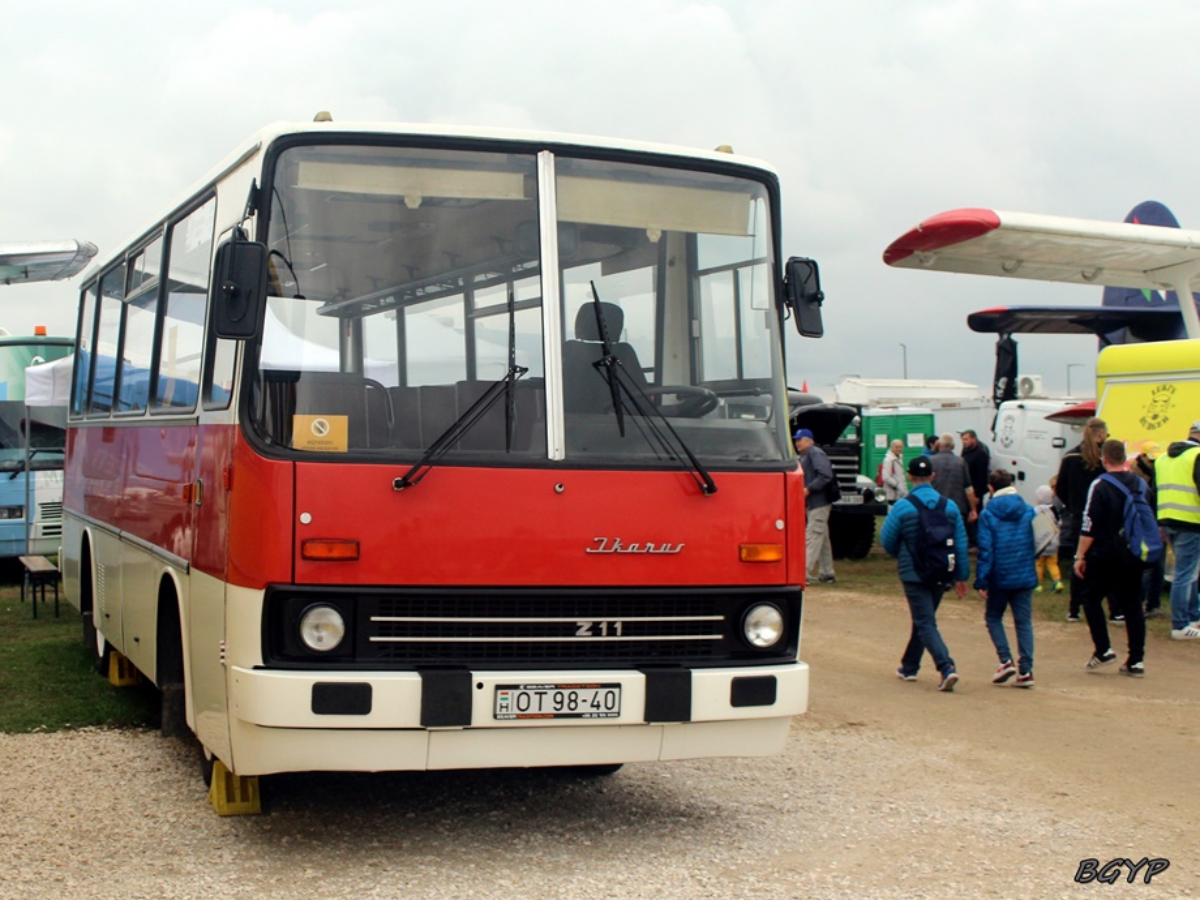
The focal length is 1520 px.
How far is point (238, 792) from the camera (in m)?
6.828
